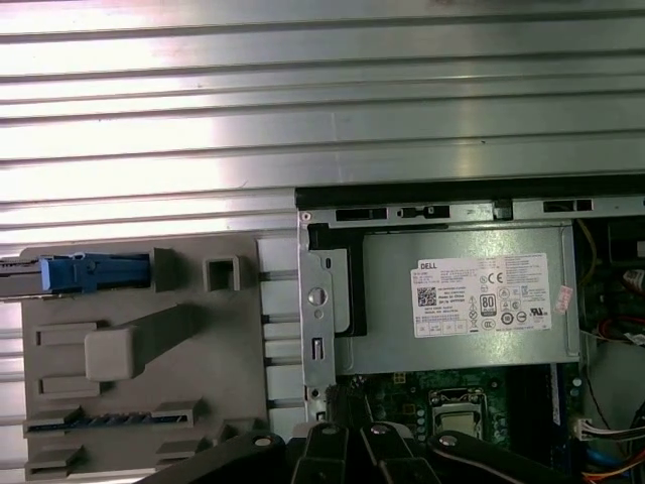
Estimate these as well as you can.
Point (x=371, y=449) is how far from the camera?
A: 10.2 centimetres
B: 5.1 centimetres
A
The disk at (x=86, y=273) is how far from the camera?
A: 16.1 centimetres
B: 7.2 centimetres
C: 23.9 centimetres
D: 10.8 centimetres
C
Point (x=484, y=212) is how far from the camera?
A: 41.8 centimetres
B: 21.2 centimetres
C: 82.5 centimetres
B
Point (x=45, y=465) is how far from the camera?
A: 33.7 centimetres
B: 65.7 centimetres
A
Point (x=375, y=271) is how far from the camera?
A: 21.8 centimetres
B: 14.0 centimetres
A
